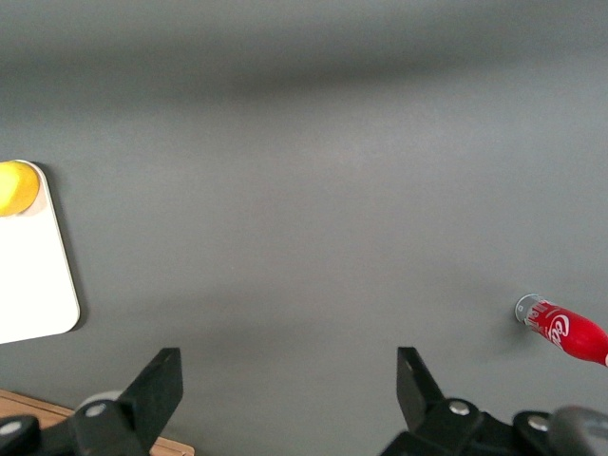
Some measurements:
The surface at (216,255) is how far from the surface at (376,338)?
About 28.0 cm.

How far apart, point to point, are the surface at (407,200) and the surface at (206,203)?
About 30.0 cm.

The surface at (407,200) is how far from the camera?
About 55.1 cm.

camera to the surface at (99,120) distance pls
About 53.1 cm.

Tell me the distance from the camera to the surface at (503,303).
About 57.1 cm.

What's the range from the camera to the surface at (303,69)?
About 53.0 cm.

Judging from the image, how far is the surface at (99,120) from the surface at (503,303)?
About 67.4 cm.

